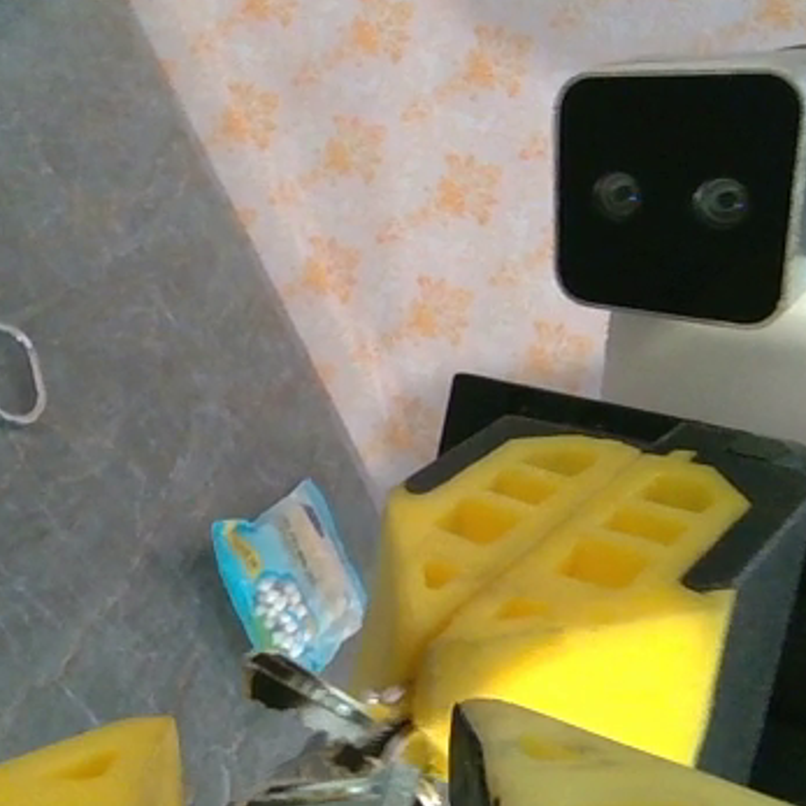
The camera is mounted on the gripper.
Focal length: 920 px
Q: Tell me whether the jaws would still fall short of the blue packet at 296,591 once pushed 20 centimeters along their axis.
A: yes
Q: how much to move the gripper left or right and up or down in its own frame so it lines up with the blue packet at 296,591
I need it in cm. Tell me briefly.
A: The gripper should go 1.5 centimeters left and 20.7 centimeters down.
